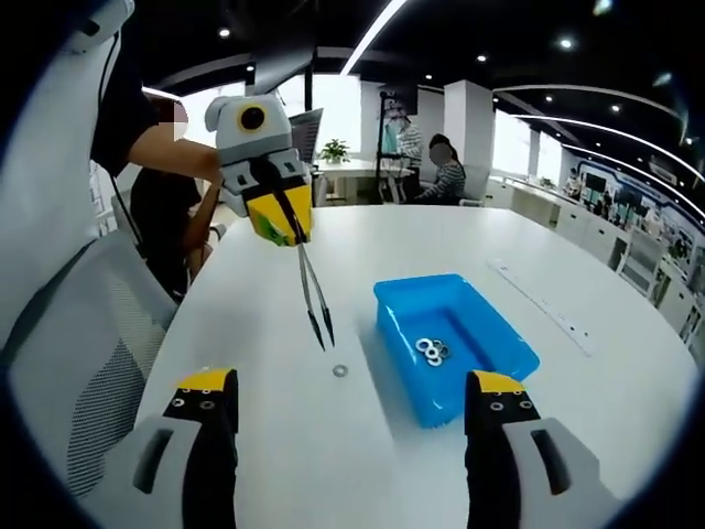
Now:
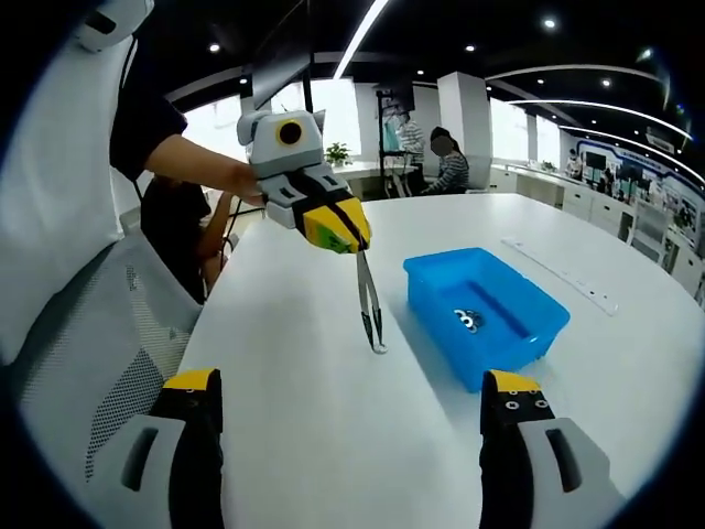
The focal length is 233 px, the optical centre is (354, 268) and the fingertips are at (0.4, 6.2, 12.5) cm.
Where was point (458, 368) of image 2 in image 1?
[416, 403]
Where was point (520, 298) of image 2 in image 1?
[491, 333]
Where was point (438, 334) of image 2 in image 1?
[400, 364]
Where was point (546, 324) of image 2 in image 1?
[515, 366]
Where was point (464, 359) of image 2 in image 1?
[420, 396]
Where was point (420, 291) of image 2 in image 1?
[387, 317]
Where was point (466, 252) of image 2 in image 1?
[442, 278]
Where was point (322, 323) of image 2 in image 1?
[286, 332]
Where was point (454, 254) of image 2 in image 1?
[429, 279]
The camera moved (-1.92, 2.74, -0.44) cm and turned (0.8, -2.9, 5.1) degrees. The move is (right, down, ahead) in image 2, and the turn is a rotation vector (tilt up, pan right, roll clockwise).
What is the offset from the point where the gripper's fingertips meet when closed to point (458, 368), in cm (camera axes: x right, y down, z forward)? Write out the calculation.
In image 1: (416, 403)
Lens distortion: too large to triangulate
Depth ≈ 17.8 cm
Right of the camera ≈ 9.3 cm
Down from the camera ≈ 8.9 cm
From the fingertips = (right, down, depth) − fingertips = (9.3, 8.9, 17.8) − (0.4, 6.2, 12.5) = (8.9, 2.7, 5.3) cm
Between the fingers? no
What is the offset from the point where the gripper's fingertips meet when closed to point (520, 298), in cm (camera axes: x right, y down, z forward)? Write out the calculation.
In image 1: (491, 333)
Lens distortion: too large to triangulate
Depth ≈ 21.5 cm
Right of the camera ≈ 19.0 cm
Down from the camera ≈ 3.4 cm
From the fingertips = (right, down, depth) − fingertips = (19.0, 3.4, 21.5) − (0.4, 6.2, 12.5) = (18.6, -2.8, 9.0) cm
Between the fingers? no
